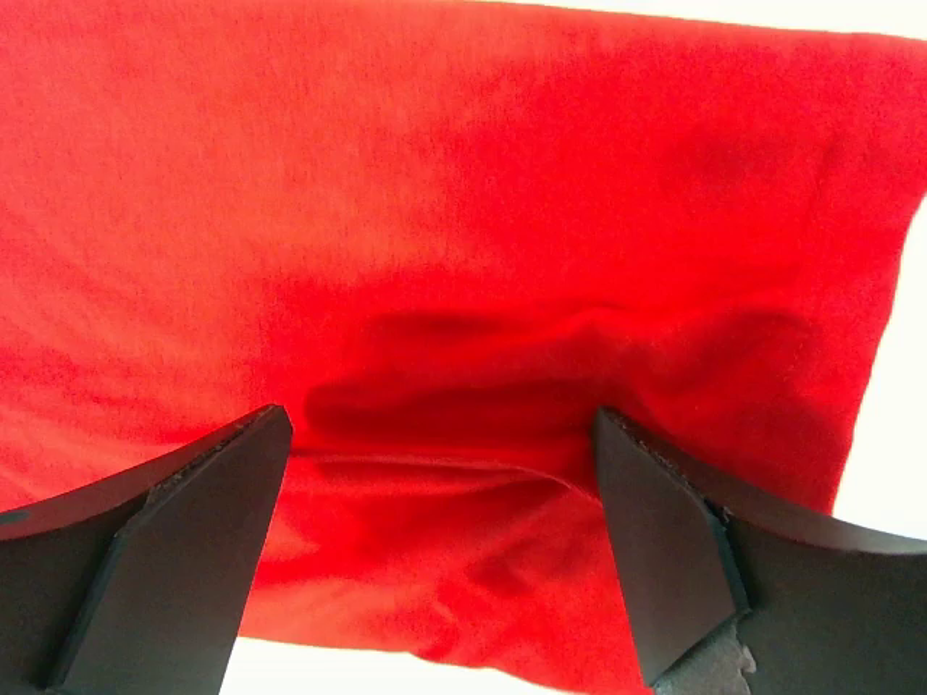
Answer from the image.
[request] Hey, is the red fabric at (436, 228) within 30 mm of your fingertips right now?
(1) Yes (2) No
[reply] (2)
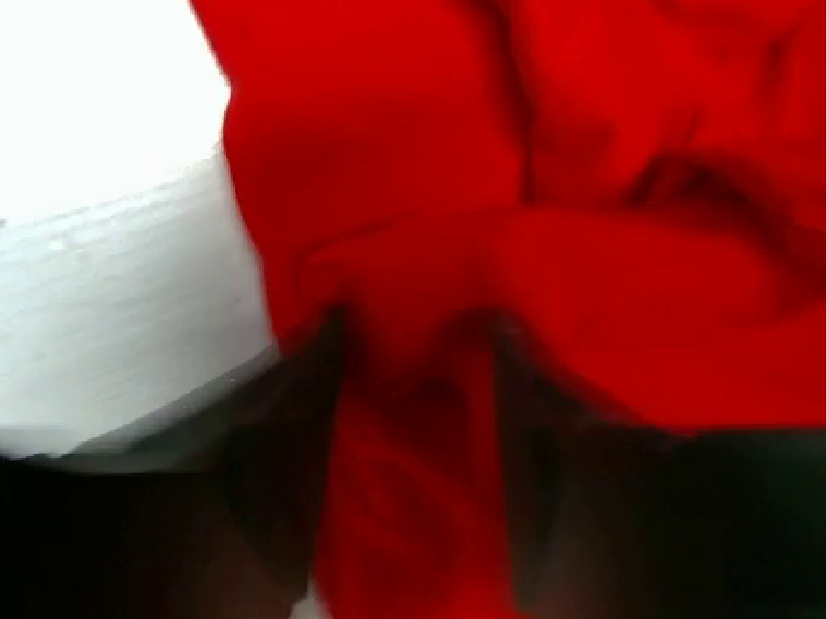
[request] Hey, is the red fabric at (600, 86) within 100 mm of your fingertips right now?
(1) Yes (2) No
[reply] (1)
